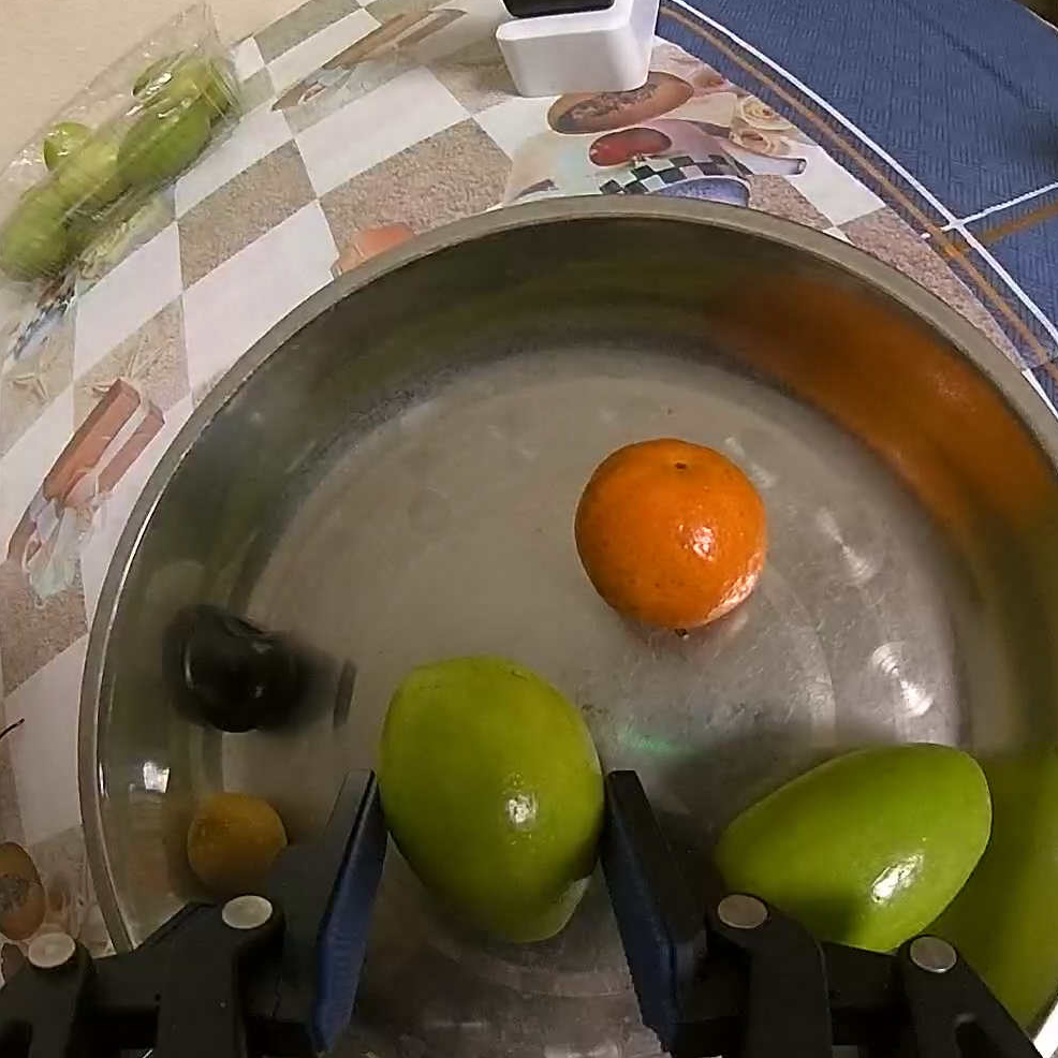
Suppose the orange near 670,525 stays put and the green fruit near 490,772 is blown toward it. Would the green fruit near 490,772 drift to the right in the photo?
yes

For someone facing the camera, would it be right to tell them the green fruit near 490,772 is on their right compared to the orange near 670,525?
yes

